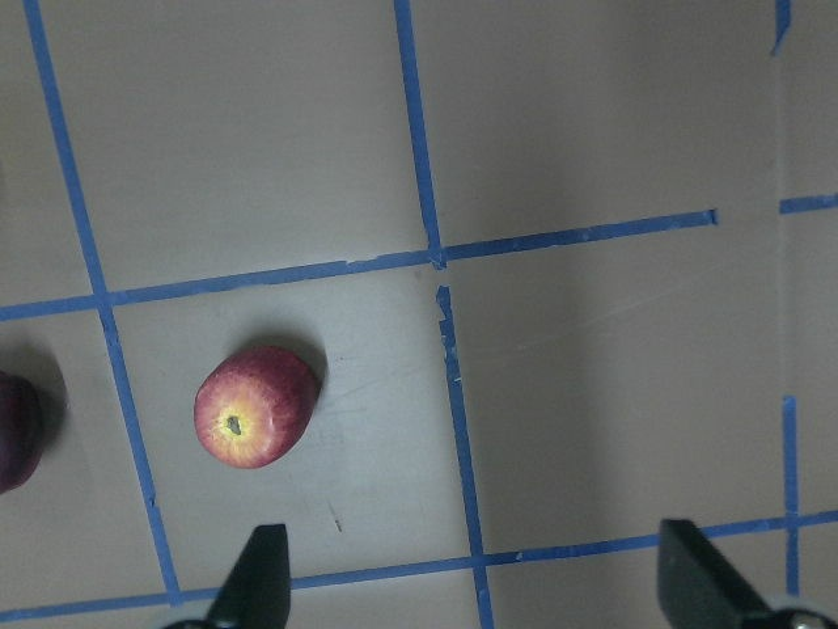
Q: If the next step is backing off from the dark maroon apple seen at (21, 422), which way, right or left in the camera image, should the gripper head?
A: Right.
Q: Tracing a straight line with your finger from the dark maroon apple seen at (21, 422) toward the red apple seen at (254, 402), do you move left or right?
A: Right.
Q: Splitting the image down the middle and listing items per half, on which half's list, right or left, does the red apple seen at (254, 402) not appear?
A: Right.
